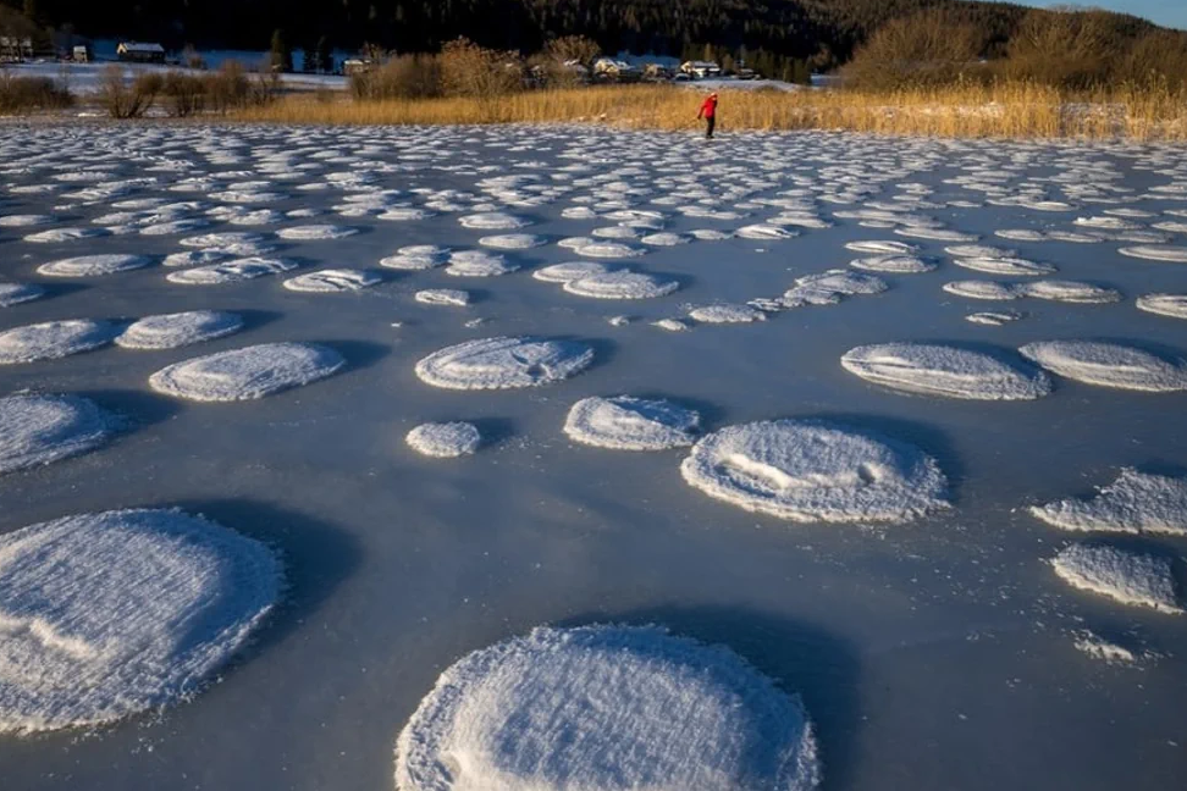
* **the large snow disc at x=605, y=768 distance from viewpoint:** 7.4ft.
